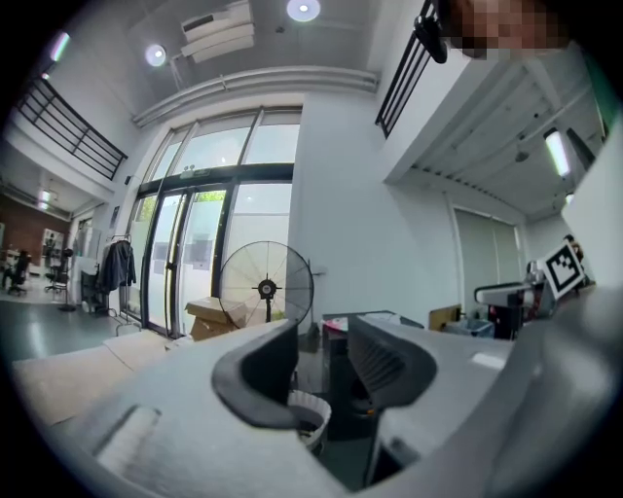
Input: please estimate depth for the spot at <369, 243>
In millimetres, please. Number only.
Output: 1593
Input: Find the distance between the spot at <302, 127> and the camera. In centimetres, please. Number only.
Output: 188.2
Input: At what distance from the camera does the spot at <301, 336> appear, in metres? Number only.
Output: 1.303
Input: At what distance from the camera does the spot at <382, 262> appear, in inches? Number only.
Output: 61.5
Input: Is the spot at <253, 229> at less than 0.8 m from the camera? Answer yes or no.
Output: no
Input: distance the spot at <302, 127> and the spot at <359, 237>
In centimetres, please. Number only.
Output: 187.5
